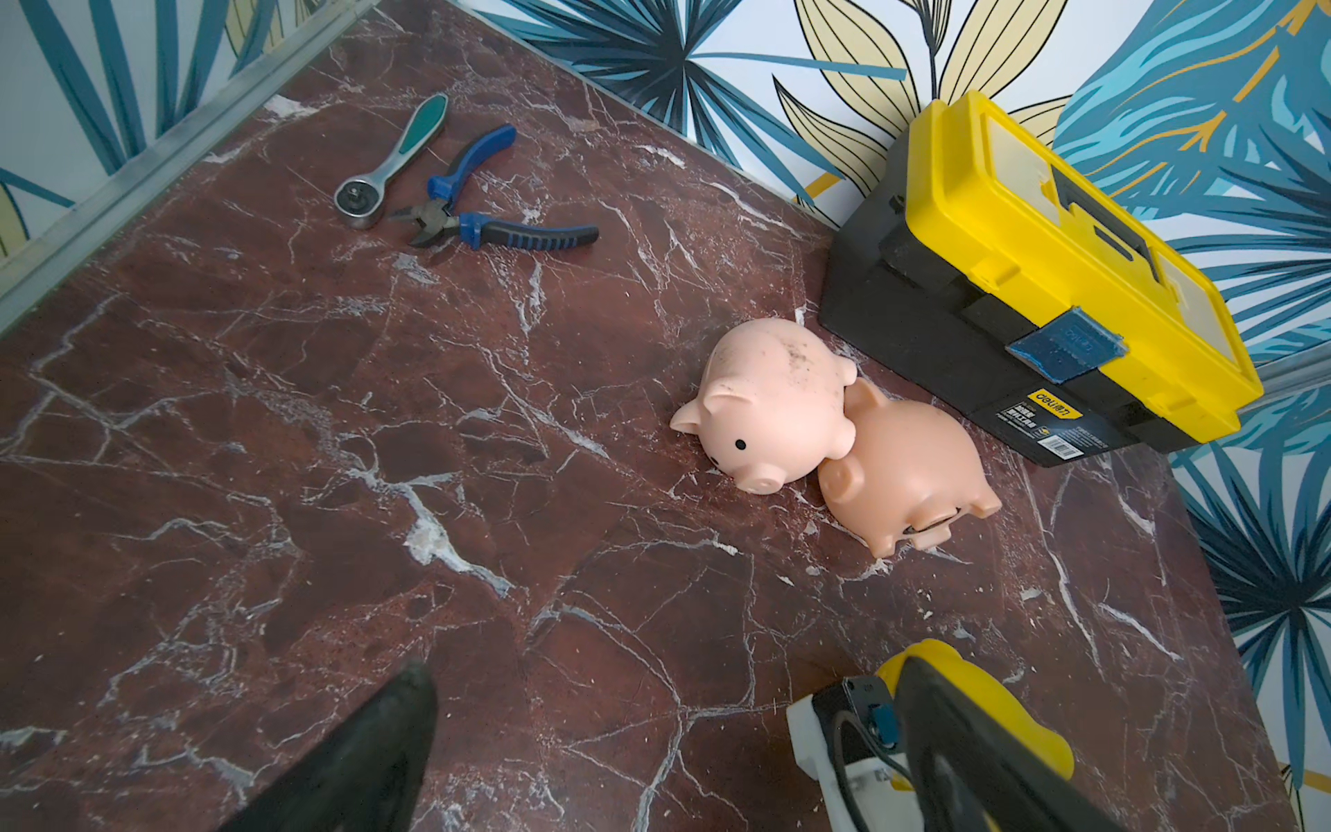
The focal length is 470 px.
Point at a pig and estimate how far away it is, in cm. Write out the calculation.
Location: (764, 414)
Edges: (729, 475), (822, 341)
Apparent size = √((822 − 729)² + (475 − 341)²) = 163 px
True size ≈ 10.7 cm
Distance = focal length × true size / apparent size = 470 × 10.7 / 163 = 30.9 cm
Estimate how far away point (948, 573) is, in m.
0.423
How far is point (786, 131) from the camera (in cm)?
52.6
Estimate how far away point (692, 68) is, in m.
0.496
